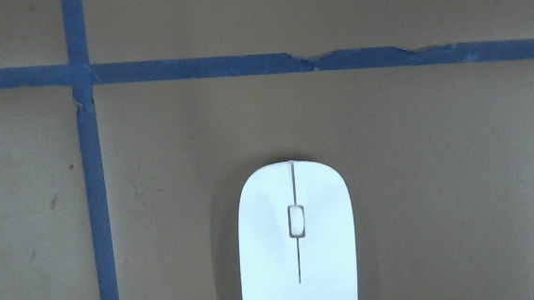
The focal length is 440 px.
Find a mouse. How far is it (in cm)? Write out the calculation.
Location: (295, 213)
Edge pixels: (240, 267), (356, 260)
Size in pixels = √((356 - 240)² + (267 - 260)²) = 116 px
Real size ≈ 5.7 cm
Depth = focal length · real size / size in pixels = 440 · 5.7 / 116 = 21.6 cm
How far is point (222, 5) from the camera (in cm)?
21.4
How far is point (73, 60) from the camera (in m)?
0.216
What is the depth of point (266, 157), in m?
0.227
